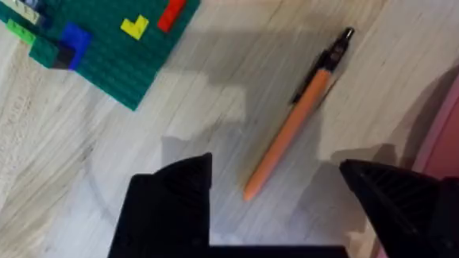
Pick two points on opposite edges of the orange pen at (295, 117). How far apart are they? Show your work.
Physical size ≈ 14.7 cm
Opposite edges: (246, 199), (349, 28)
Size in pixels = √((349 - 246)² + (199 - 28)²) = 200 px
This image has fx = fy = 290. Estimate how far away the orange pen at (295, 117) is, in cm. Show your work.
Depth = focal length · physical size / size in pixels = 290 · 14.7 / 200 = 21.3 cm
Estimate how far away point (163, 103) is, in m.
0.23
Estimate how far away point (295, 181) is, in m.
0.23
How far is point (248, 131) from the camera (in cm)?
22.8
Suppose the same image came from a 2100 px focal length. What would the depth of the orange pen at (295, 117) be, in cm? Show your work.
Depth = focal length · physical size / size in pixels = 2100 · 14.7 / 200 = 154.3 cm
